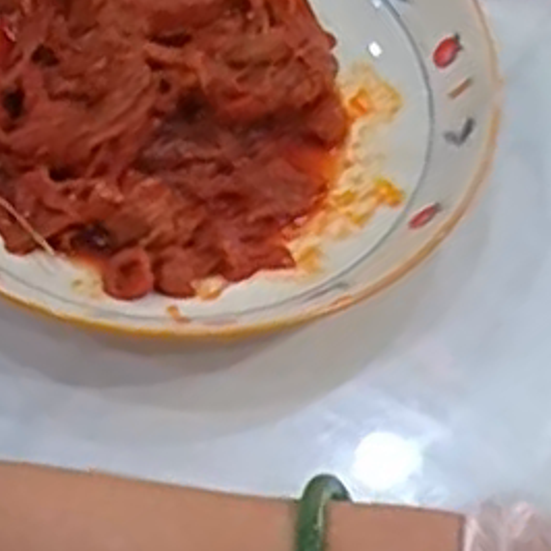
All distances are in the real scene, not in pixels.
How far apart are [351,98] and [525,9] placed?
10.0 centimetres

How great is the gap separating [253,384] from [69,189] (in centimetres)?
9.3

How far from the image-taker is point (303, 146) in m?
0.44

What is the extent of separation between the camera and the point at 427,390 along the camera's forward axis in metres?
0.42

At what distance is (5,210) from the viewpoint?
0.41 metres

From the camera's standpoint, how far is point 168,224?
0.41 meters

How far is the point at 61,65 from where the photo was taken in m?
0.43

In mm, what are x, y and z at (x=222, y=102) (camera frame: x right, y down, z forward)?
(-19, -62, 427)

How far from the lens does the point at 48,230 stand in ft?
1.32

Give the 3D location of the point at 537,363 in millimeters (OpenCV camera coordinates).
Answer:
(91, 31, 427)

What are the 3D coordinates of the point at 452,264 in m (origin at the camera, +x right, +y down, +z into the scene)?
(0.063, -0.004, 0.437)

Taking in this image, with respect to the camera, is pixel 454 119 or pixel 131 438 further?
pixel 454 119

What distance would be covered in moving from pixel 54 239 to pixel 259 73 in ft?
0.31

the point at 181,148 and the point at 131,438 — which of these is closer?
the point at 131,438

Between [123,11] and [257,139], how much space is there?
6.8 cm

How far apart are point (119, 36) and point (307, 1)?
7.3 centimetres

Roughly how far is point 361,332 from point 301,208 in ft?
0.17

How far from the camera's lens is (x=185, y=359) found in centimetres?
40.8

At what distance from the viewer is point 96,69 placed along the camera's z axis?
423 mm

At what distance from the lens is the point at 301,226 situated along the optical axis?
1.401ft

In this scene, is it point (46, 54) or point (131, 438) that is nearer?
point (131, 438)
